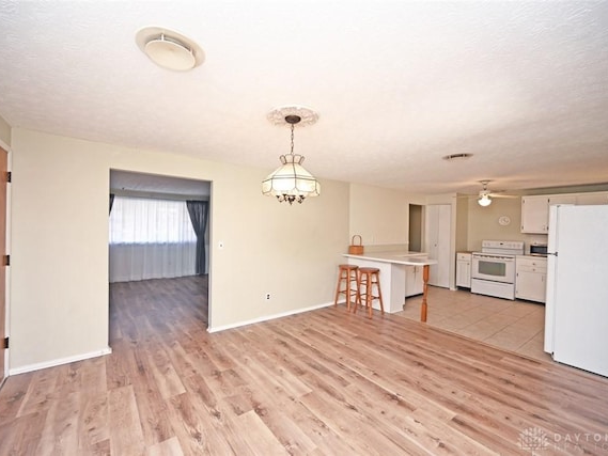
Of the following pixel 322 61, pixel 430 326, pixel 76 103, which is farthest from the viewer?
pixel 430 326

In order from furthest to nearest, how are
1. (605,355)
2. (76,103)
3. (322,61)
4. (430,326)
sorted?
(430,326), (605,355), (76,103), (322,61)

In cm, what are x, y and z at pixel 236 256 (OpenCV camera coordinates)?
(-100, 43, 406)

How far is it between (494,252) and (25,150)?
8043 mm

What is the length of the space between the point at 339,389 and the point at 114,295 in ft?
17.4

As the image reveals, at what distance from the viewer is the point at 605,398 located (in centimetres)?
249

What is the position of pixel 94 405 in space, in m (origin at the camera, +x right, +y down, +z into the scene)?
(-1.71, 1.44, 2.19)

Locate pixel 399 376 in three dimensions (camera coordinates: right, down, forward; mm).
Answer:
(928, 1460, 2762)

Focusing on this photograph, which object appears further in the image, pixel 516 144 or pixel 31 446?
pixel 516 144

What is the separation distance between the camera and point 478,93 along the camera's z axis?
1888mm

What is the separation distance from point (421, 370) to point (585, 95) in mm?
2620

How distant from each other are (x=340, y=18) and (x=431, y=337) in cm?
378

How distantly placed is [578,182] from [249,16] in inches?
257

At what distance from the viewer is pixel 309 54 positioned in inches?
57.5

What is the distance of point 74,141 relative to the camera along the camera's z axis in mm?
2857

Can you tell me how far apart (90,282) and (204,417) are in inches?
79.1

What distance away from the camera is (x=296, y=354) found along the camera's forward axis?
3.21 m

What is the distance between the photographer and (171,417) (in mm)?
2089

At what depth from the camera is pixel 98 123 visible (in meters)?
2.42

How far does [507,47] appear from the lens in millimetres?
1399

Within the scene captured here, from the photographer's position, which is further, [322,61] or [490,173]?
[490,173]

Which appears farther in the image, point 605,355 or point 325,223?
point 325,223

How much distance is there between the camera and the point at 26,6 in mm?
1119
